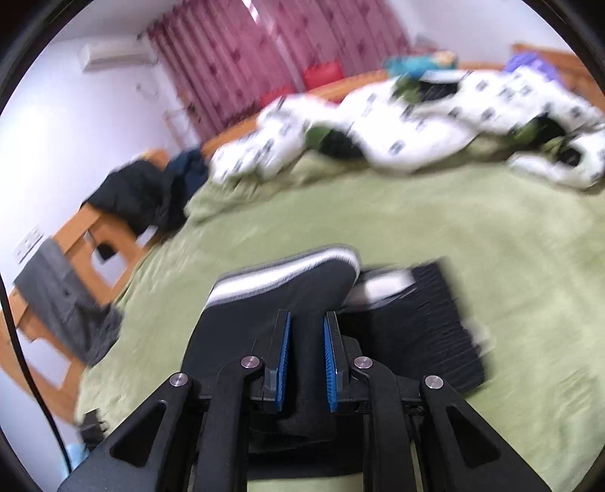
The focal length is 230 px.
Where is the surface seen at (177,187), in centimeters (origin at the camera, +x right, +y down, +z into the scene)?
(-61.1, -33.1, 95.1)

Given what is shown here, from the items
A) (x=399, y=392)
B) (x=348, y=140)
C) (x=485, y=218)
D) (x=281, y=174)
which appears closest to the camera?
(x=399, y=392)

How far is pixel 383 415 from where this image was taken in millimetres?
53

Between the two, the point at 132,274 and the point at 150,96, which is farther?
the point at 150,96

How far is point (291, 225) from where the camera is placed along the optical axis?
546mm

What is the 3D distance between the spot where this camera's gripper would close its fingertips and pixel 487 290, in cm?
25.4

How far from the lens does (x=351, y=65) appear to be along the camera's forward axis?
5.333ft

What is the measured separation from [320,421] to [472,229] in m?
0.373

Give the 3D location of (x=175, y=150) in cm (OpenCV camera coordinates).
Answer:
(-134.2, -109.0, 192.6)

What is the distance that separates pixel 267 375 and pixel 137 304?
777mm

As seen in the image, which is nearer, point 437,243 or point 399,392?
point 399,392

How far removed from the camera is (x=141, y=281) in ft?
2.389

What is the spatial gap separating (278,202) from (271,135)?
21.2 cm

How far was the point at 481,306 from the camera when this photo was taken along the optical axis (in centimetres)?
22.3

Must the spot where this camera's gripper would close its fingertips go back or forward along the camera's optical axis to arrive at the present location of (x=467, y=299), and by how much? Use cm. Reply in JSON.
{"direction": "forward", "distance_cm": 11.1}

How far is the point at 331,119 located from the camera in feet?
1.930

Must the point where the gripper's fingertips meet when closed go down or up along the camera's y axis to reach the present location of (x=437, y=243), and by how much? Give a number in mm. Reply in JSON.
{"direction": "up", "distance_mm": 58}

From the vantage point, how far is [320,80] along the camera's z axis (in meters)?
1.622

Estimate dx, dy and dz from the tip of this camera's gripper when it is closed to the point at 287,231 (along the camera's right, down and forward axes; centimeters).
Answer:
(-4.4, -9.7, 40.4)

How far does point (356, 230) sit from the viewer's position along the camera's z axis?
0.434 meters

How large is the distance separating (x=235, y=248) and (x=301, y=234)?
7.67 inches

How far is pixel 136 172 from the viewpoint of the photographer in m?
0.788

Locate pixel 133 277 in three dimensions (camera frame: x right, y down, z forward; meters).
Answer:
(-0.713, 0.082, 0.764)

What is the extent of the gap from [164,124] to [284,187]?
6.928 ft

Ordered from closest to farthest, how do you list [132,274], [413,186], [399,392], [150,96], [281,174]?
[399,392] < [413,186] < [281,174] < [132,274] < [150,96]

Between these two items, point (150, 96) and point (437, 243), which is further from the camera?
point (150, 96)

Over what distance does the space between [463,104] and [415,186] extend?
26.6cm
